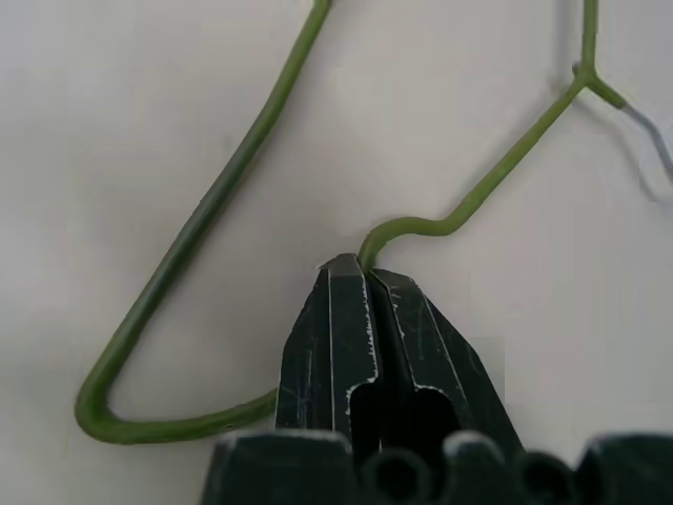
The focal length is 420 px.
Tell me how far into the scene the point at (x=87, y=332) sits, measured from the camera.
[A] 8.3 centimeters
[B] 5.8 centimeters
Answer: [A]
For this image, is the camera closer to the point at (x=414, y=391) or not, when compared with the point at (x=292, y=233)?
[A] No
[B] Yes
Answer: [B]
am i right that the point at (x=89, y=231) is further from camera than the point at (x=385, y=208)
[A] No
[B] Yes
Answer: [A]
